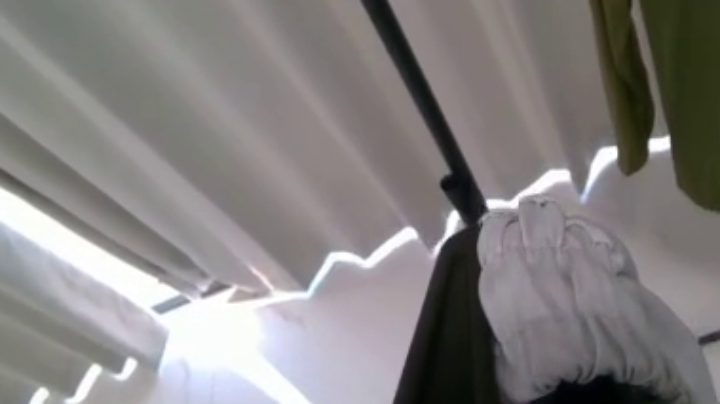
Report the depth value at the surface at (x=21, y=262). [m] Return JSON. Answer: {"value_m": 1.62}
What's the camera depth reading for the surface at (x=147, y=355) (m)? Return JSON. Answer: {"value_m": 1.86}
What's the range from the camera to the surface at (x=677, y=272) (m)? Return JSON. Answer: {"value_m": 1.27}
The surface at (x=152, y=266) is how far from the camera (m)? Return JSON. Answer: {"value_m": 1.75}
What is the distance between the camera and the surface at (x=82, y=287) (m)? Return JSON. Answer: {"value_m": 1.73}
I need the actual distance from the surface at (x=152, y=266) to the surface at (x=82, y=287), not the on-screen one. [m] Return JSON. Answer: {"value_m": 0.19}
Where along the depth axis is the surface at (x=466, y=114), counting from the camera (m)? Return JSON. Answer: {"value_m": 1.45}
